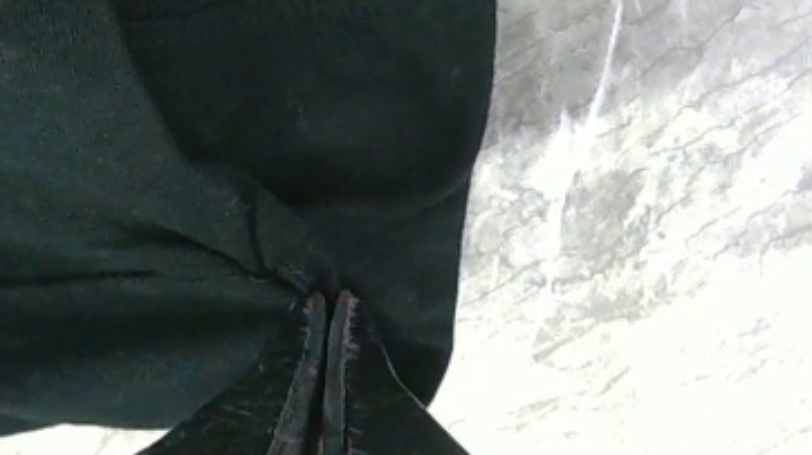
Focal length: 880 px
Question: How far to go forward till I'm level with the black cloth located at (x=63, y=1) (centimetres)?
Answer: Approx. 3.0 centimeters.

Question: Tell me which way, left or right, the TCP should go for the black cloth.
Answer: Pretty sure it's left.

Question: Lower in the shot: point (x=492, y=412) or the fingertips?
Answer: In the shot, point (x=492, y=412) appears lower than the fingertips.

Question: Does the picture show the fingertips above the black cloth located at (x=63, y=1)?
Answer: No.

